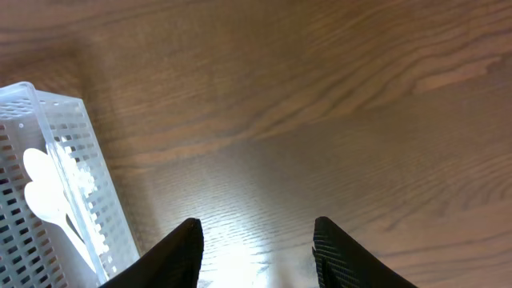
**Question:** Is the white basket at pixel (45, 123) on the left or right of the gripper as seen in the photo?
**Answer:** Should be left.

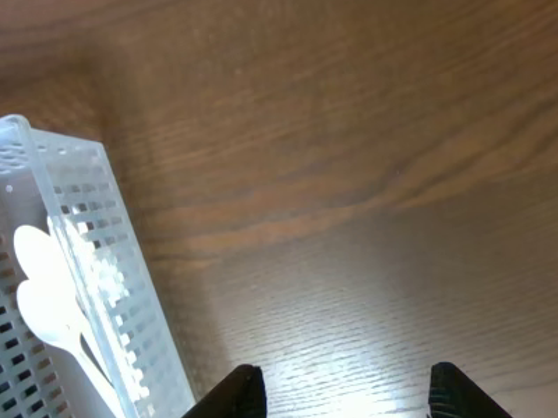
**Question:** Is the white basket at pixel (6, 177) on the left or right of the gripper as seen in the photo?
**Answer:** Should be left.

